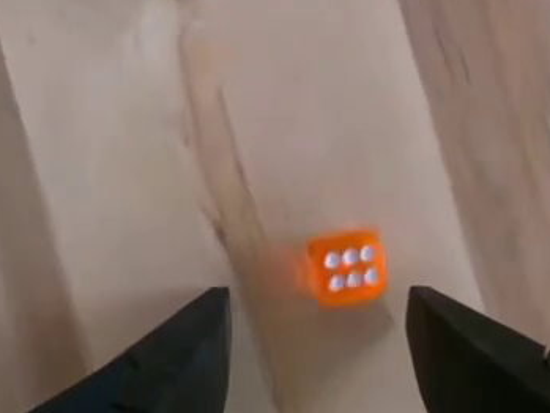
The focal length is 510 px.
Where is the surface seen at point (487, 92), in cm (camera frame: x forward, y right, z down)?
(12.2, 5.1, -2.7)

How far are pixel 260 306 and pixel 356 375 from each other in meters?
0.028

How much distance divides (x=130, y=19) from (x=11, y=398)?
90 millimetres

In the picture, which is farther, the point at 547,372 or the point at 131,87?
the point at 131,87

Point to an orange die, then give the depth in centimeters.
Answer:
[345,267], 10.9 centimeters

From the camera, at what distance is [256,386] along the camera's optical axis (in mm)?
116

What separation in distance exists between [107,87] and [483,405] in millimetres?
99

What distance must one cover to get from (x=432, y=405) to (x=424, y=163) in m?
0.055

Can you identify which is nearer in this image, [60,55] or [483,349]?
[483,349]

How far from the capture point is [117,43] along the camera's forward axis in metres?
0.117

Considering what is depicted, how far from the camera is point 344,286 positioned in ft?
0.357

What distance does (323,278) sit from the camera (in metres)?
0.109

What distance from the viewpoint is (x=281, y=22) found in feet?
0.393

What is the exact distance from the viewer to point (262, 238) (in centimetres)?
11.8

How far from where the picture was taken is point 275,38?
119mm

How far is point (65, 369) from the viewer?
0.114 meters

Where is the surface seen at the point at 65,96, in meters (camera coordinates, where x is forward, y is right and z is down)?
(0.116, -0.048, -0.025)

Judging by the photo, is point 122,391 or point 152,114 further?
point 152,114
